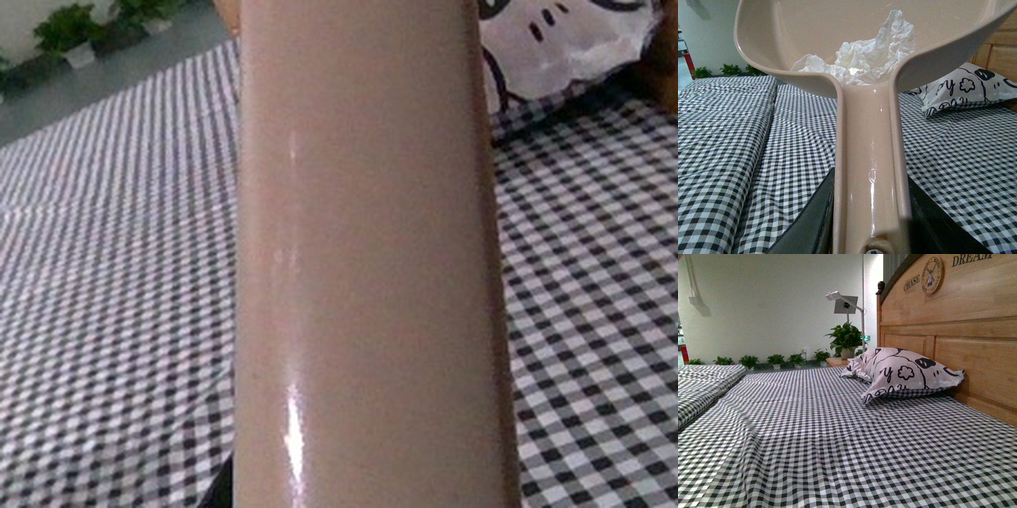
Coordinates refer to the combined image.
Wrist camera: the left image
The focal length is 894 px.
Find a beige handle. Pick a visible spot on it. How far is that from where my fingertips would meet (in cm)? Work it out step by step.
Where the fingertips would meet: pixel (335, 474), depth ≈ 10.0 cm
Beige handle: pixel (367, 175), depth ≈ 7.9 cm
Forward = object depth − fingertip depth = 7.9 − 10.0 = -2.1 cm
Right of the fingertips ≈ 0.1 cm
Down from the fingertips ≈ -3.1 cm
Straight-line distance = √(forward² + right² + down²) = √((-2.1)² + 0.1² + (-3.1)²) = 3.7 cm
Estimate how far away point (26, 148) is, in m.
1.657
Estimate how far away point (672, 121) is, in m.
0.786
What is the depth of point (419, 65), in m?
0.082
